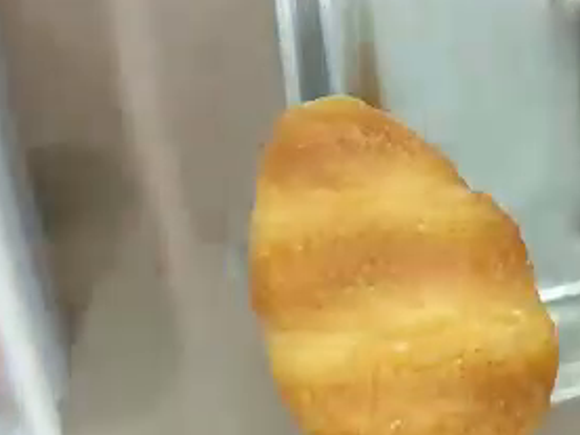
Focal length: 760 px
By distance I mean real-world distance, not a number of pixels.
pixel 158,45 ↔ pixel 131,261 distance: 7.5 centimeters
camera proximity pixel 312,219 vs pixel 404,32: Pixel 312,219
depth offset pixel 158,45 relative to pixel 400,316: 13.4 centimeters
pixel 446,322 camera depth: 10.7 centimeters
pixel 131,261 depth (from camera): 26.3 centimeters
depth at pixel 463,238: 11.0 centimeters
pixel 463,238 ↔ pixel 446,322 distance: 1.3 centimeters
